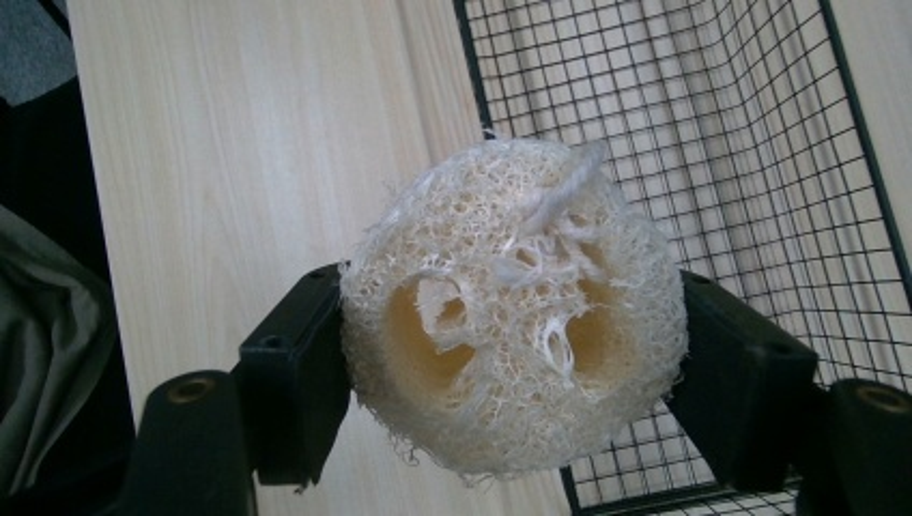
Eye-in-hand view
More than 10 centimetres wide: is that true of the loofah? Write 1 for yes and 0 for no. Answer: 0
